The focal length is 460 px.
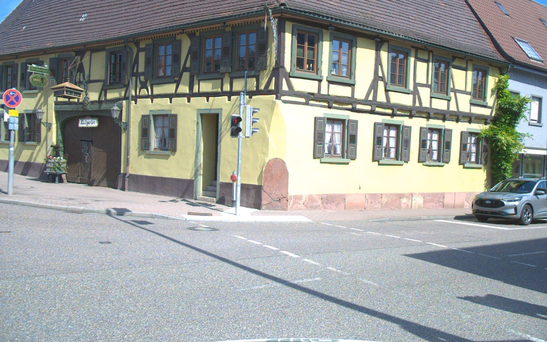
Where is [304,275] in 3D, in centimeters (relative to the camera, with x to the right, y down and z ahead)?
(39, 147, 661)

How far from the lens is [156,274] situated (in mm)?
6265

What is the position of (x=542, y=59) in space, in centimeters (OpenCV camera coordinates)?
(1297, -508, 2252)

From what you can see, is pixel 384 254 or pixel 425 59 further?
pixel 425 59

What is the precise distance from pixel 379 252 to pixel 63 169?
1740cm

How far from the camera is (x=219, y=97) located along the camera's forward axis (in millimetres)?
16784

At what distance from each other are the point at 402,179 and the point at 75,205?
40.1 feet

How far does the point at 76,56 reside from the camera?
2298 centimetres

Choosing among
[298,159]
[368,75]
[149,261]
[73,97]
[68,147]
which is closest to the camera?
[149,261]

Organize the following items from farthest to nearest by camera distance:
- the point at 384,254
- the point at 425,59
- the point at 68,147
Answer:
the point at 68,147 → the point at 425,59 → the point at 384,254

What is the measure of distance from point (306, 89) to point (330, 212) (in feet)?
13.6

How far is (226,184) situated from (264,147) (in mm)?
3101

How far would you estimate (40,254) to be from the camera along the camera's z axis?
7124 mm

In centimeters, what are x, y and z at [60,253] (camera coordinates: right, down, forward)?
(-343, 129, 726)

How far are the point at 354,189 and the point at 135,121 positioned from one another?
35.1ft

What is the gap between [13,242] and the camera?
791 centimetres

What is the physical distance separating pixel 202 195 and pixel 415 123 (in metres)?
9.05

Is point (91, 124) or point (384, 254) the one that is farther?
point (91, 124)

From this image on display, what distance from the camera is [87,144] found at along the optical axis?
2153cm

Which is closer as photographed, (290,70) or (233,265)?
(233,265)

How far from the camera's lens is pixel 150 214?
13136 millimetres

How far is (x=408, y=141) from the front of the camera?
18.7 metres

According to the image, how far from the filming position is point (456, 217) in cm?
1738
